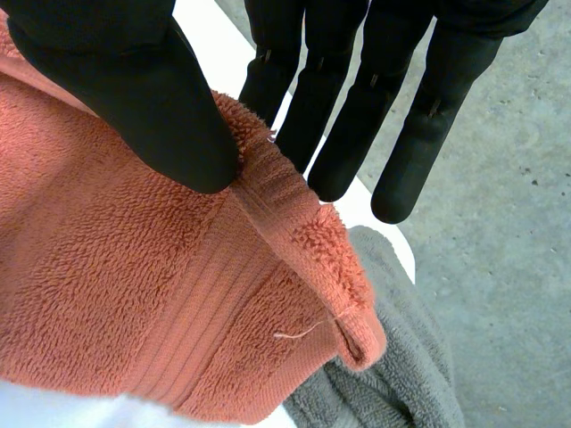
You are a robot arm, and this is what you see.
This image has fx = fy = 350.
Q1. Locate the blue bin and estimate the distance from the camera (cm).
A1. Not in this picture.

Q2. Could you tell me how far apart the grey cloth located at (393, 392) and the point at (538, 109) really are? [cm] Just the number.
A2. 46

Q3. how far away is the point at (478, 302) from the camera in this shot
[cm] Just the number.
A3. 65

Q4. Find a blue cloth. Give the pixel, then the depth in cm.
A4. No blue cloth in view.

